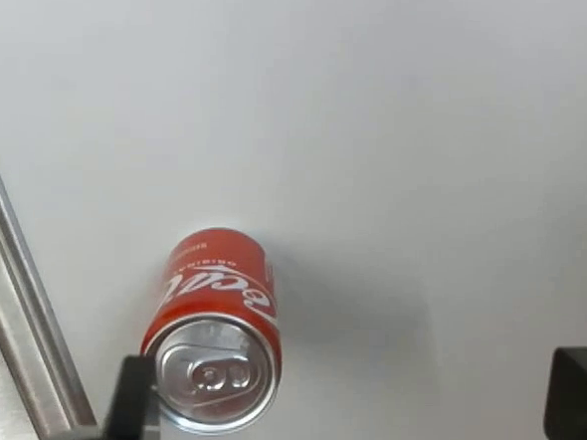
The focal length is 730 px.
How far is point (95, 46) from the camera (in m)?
0.334
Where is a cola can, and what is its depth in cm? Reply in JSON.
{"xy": [216, 285], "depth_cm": 28.8}
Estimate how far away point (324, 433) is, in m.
0.416
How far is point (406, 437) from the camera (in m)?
0.417
